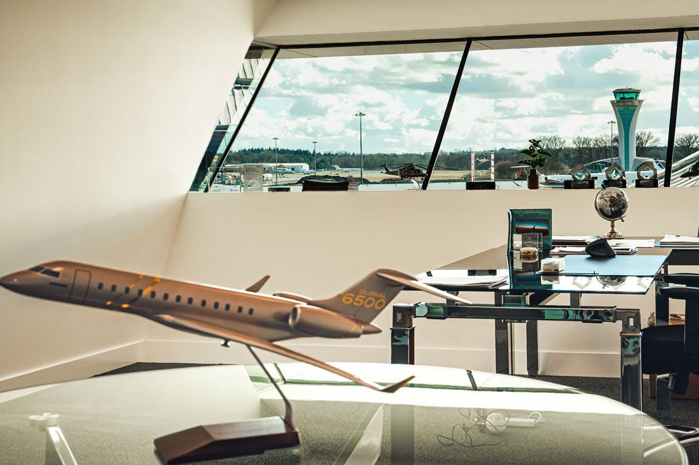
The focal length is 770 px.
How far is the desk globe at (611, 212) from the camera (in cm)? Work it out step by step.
Edges: (611, 187), (611, 239)
True size: about 27.4 cm
Size in the image = 239 - 187 = 52 px
Distance from the camera = focal length * true size / size in the image = 770 * 27.4 / 52 = 405.7 cm
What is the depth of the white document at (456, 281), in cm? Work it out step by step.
Edges: (419, 280), (507, 280)
True size: about 28.0 cm
Size in the image = 507 - 419 = 88 px
Distance from the camera = focal length * true size / size in the image = 770 * 28.0 / 88 = 245.0 cm
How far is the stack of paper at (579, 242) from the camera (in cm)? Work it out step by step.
Edges: (552, 239), (599, 238)
True size: about 24.1 cm
Size in the image = sqrt((599 - 552)^2 + (239 - 238)^2) = 47 px
Distance from the camera = focal length * true size / size in the image = 770 * 24.1 / 47 = 394.8 cm
